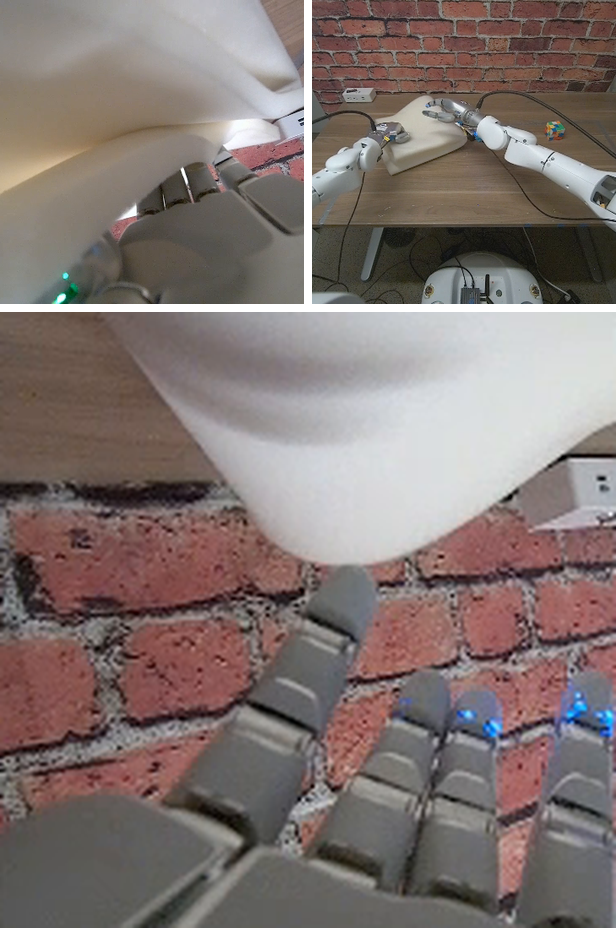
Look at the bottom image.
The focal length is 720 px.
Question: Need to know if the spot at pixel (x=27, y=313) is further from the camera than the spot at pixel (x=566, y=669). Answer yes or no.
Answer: no

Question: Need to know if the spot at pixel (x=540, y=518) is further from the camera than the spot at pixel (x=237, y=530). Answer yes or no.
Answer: yes

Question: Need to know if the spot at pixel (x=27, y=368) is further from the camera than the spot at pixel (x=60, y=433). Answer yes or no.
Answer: no

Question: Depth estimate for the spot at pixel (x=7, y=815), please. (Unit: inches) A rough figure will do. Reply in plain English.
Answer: The depth of the spot at pixel (x=7, y=815) is 18 inches.

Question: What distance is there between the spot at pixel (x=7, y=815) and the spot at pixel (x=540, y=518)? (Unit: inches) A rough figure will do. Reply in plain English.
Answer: The direct distance between the spot at pixel (x=7, y=815) and the spot at pixel (x=540, y=518) works out to 18 inches.

